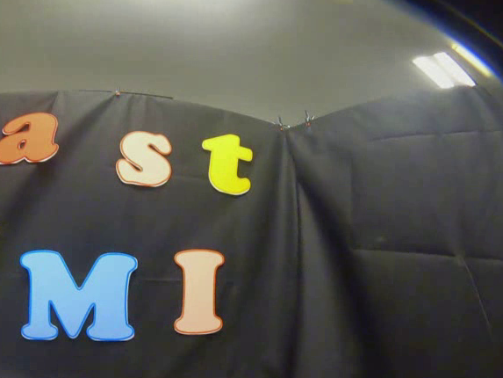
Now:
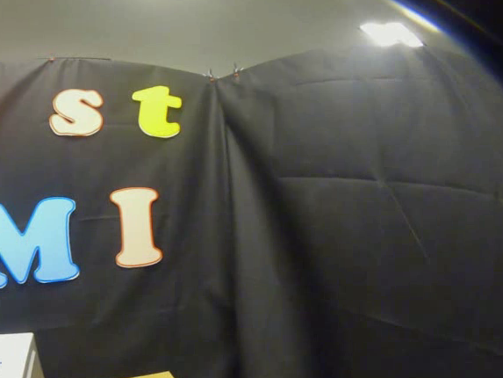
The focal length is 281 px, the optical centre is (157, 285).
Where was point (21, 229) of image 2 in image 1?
[78, 283]
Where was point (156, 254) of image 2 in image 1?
[217, 323]
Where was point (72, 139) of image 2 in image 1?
[138, 189]
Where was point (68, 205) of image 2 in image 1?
[130, 263]
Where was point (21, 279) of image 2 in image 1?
[73, 333]
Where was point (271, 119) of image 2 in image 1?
[346, 179]
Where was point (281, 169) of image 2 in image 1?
[355, 237]
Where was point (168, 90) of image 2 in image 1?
[238, 140]
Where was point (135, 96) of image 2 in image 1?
[205, 144]
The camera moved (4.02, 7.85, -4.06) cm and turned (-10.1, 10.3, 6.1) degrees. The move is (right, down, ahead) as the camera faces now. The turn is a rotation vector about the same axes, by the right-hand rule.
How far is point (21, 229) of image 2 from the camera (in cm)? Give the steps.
In image 1: (78, 283)
Lens distortion: too large to triangulate
Depth ≈ 76.6 cm
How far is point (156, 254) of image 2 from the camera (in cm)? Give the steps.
In image 1: (217, 323)
Lens distortion: too large to triangulate
Depth ≈ 95.0 cm
